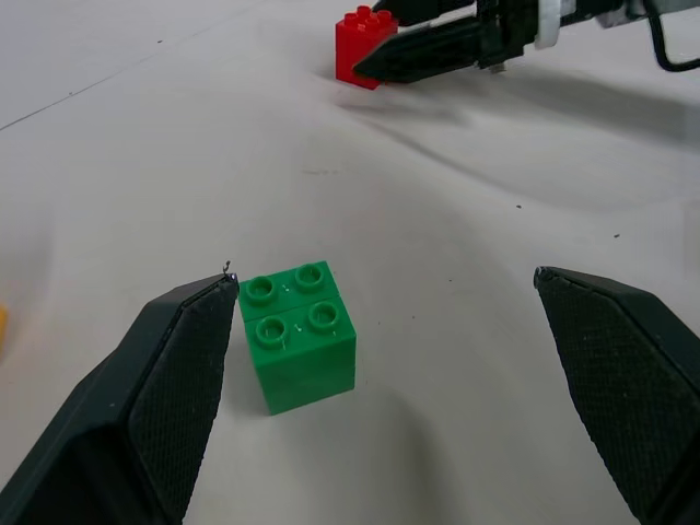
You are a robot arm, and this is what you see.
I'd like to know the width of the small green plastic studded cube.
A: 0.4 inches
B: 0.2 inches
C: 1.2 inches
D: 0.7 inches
C
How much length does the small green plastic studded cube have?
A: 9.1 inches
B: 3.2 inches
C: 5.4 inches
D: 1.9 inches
D
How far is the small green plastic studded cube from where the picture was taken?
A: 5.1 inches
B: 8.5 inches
A
